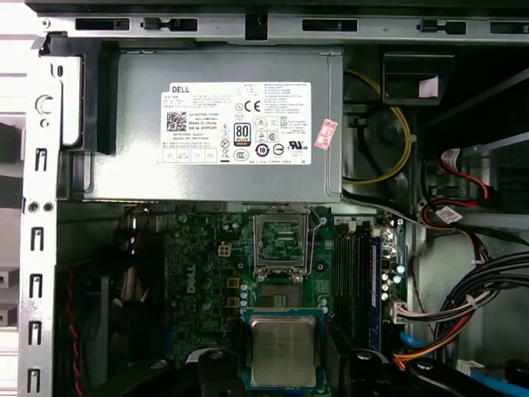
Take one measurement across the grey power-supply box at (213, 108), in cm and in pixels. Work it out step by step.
Real size ≈ 7.9 cm
Edges: (213, 200), (214, 47)
Apparent size = √((214 − 213)² + (200 − 47)²) = 153 px
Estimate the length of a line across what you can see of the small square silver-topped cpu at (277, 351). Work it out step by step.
Real size ≈ 2.8 cm
Edges: (252, 352), (314, 351)
Apparent size = √((314 − 252)² + (352 − 351)²) = 62 px
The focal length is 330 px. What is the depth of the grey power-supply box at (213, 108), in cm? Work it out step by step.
Depth = focal length × real size ÷ apparent size = 330 × 7.9 ÷ 153 = 17.0 cm
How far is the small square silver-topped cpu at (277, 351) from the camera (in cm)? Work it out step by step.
Depth = focal length × real size ÷ apparent size = 330 × 2.8 ÷ 62 = 14.9 cm
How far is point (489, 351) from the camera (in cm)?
31.6
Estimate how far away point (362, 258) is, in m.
0.300
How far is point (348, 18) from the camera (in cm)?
15.8
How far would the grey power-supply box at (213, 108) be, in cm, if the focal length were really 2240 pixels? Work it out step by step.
Depth = focal length × real size ÷ apparent size = 2240 × 7.9 ÷ 153 = 115.7 cm
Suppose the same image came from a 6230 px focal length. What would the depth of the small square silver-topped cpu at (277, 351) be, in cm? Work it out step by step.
Depth = focal length × real size ÷ apparent size = 6230 × 2.8 ÷ 62 = 281.4 cm
